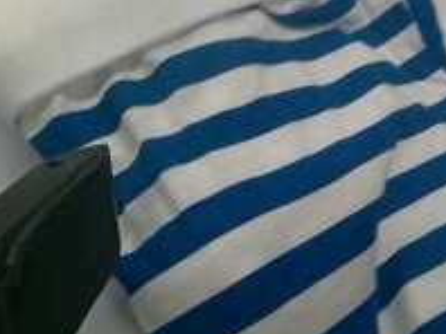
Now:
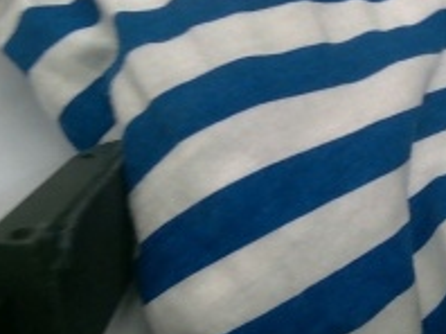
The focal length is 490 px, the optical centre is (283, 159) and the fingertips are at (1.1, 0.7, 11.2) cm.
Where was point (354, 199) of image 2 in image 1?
[332, 280]
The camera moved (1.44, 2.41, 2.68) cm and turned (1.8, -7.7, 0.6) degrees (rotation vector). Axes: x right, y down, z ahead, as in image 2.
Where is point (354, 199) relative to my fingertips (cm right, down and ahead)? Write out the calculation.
Same point in image 1: (332, 280)
Lens distortion: small
Without the rotation = (332, 280) rotated by (-1.8, 7.7, -0.6) degrees = (402, 299)
Parallax in y = 299 − 199 = 100 px
Pixels from centre = 299 − 159 = 140 px
Depth = (focal length × move down − pixels from centre × move ahead) ÷ parallax = (490 × 2.41 − 140 × 2.68) ÷ 100 = (1180.9 − 375.2) ÷ 100 = 805.7 ÷ 100 = 8.1 cm
Right of the camera = (x − centre x) × depth ÷ focal length = (354 − 283) × 8.1 ÷ 490 = 1.2 cm
Down from the camera = (y − centre y) × depth ÷ focal length = (199 − 159) × 8.1 ÷ 490 = 0.7 cm
From the fingertips = (right, down, depth) − fingertips = (1.2, 0.7, 8.1) − (1.1, 0.7, 11.2) = (0.1, 0.0, -3.1) cm
Between the fingers? maybe
